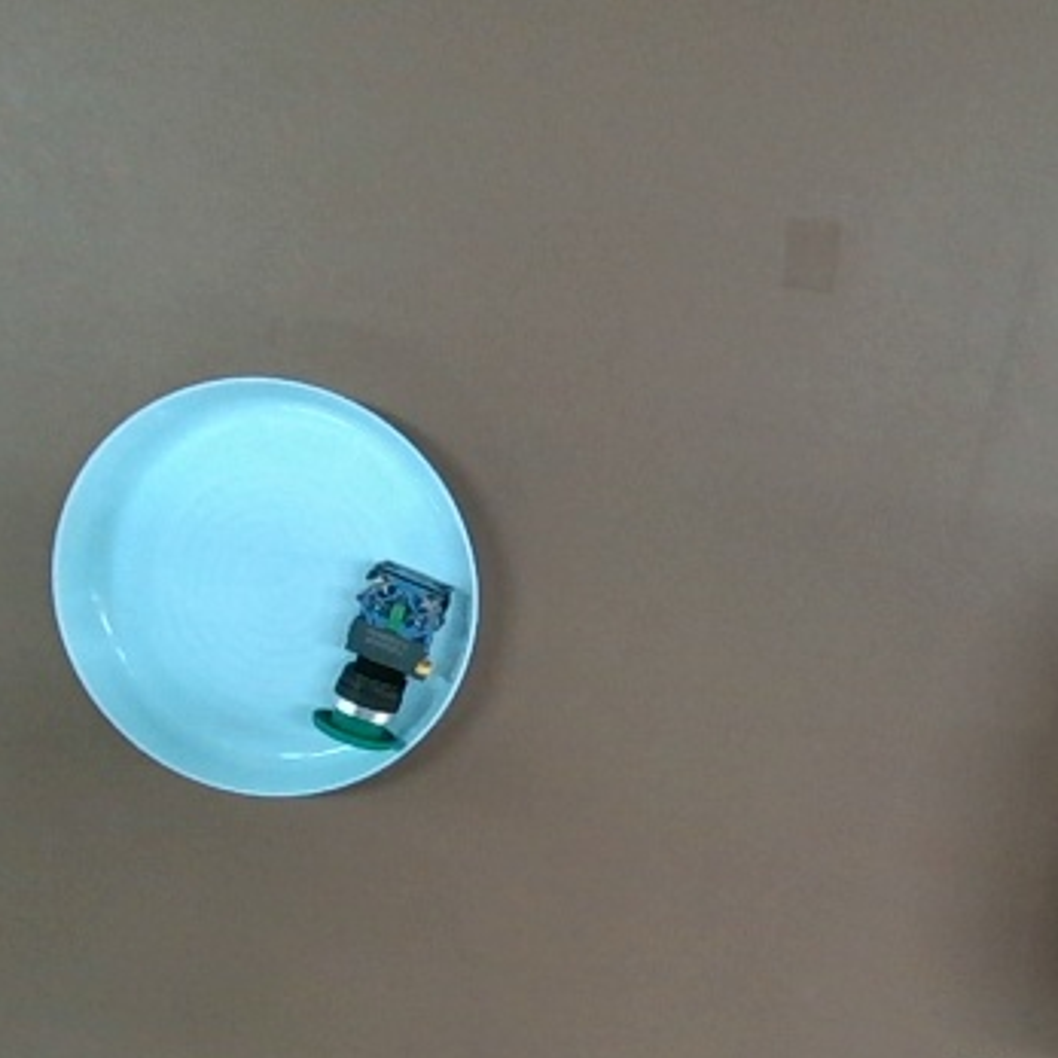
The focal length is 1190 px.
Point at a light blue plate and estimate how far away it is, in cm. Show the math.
Location: (230, 516)
Edges: (53, 586), (477, 586)
Apparent size = 477 − 53 = 424 px
Real size ≈ 18.4 cm
Depth = focal length × real size / apparent size = 1190 × 18.4 / 424 = 51.6 cm
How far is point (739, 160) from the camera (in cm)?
49.6
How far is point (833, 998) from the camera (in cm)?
57.2
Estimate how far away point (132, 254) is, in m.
0.499
